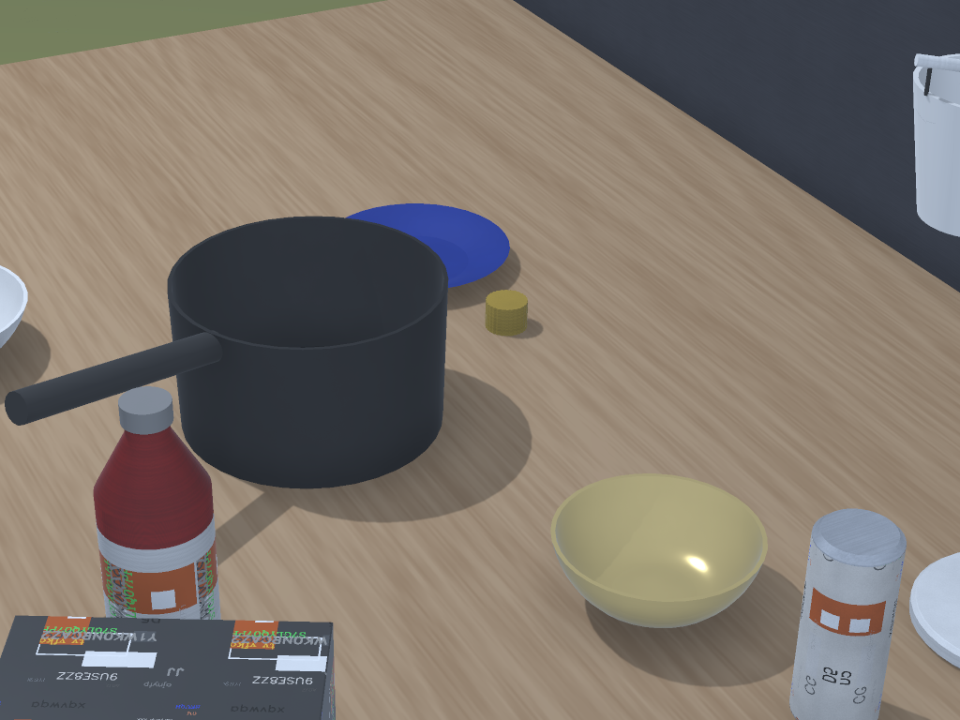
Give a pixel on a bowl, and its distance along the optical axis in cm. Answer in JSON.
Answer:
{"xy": [658, 547], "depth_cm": 126.9}

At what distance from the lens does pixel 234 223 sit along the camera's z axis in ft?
5.533

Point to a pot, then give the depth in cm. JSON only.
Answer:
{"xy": [291, 390], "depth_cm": 129.2}

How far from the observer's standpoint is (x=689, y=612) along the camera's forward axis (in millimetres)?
1166

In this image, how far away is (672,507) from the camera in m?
1.272

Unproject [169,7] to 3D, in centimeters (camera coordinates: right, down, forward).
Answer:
(-67.8, -76.9, 415.3)

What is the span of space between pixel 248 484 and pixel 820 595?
0.444 metres

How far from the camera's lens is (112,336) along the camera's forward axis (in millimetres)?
1514

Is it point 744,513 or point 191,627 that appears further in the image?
point 744,513

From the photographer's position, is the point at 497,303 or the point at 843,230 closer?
the point at 497,303

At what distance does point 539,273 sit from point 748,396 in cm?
24.7

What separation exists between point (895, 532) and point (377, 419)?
398 mm

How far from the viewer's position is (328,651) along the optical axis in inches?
40.98

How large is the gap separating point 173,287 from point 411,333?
184mm

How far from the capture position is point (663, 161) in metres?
1.814

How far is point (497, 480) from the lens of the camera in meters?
1.349

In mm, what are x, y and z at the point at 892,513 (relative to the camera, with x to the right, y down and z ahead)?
(286, 106, 1323)

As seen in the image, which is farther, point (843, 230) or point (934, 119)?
point (843, 230)

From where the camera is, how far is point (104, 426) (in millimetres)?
1401
